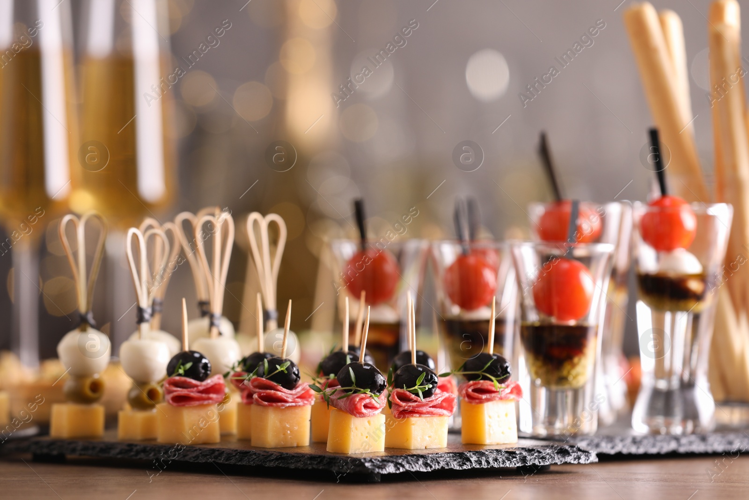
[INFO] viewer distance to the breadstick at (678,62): 60.8 centimeters
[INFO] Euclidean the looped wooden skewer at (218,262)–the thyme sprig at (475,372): 12.0 centimeters
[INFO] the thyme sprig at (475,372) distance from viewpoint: 49.8 centimeters
